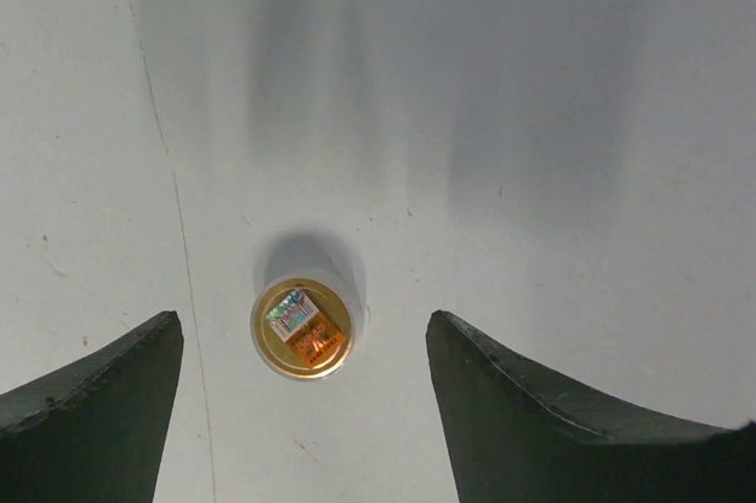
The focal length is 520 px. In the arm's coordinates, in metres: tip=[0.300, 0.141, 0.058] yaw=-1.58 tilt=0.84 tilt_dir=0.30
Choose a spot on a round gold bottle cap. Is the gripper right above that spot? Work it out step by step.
Round gold bottle cap: at (303, 333)
Spot straight below the gripper: (335, 304)
Offset right in the image ≈ -0.010 m
Offset up in the image ≈ -0.011 m
Image right, in the arm's axes = (cos(yaw), sin(yaw)) = (cos(-1.58), sin(-1.58)) = (-0.009, -1.000)
Image up, in the arm's axes = (-sin(yaw), cos(yaw)) = (1.000, -0.009)
Move = offset right × image right + offset up × image up = -0.010 × (-0.009, -1.000) + (-0.011) × (1.000, -0.009) = (-0.011, 0.010) m
Target = tip + move = (0.300, 0.141) + (-0.011, 0.010) = (0.289, 0.151) m
Length of the move = √((-0.011)² + 0.010²) = 0.015 m
Lined up (within 0.02 m)? 0.015 < 0.02, so yes
